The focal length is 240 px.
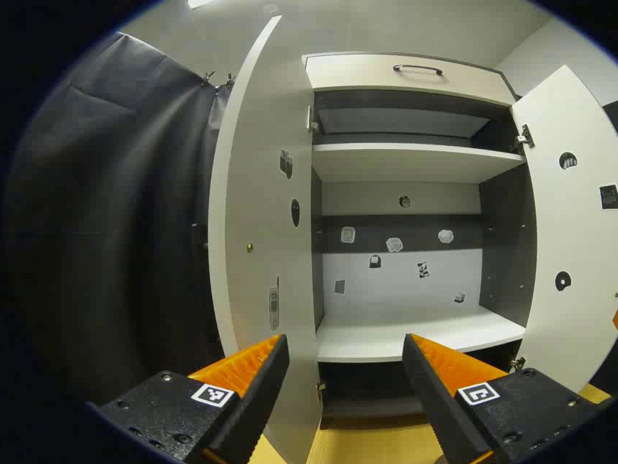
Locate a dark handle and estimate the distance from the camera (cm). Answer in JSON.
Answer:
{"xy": [418, 69], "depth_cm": 35.4}

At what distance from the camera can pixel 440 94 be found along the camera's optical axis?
1.159ft

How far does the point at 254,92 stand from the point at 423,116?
501 mm

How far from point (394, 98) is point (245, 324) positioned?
534 millimetres

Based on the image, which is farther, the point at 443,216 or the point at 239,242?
the point at 443,216

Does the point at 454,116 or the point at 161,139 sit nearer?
the point at 454,116

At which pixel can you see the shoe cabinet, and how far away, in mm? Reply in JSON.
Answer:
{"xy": [410, 211], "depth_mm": 611}

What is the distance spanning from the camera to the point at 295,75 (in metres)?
0.28

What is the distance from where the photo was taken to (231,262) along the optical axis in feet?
0.50

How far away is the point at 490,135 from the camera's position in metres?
0.43

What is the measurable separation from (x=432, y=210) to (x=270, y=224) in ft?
1.79

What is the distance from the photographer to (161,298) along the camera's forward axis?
21.02 inches

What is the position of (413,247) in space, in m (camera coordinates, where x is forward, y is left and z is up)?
(0.607, -0.296, -0.049)

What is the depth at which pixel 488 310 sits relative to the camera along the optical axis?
47.2 centimetres

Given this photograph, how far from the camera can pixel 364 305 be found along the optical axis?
2.055 feet

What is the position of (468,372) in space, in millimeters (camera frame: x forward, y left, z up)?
(71, -73, -78)

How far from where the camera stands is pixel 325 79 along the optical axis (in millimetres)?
394

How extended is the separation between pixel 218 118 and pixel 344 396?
1.10m

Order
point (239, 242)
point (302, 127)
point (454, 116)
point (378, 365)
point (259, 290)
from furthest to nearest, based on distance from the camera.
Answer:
point (378, 365) → point (454, 116) → point (302, 127) → point (259, 290) → point (239, 242)
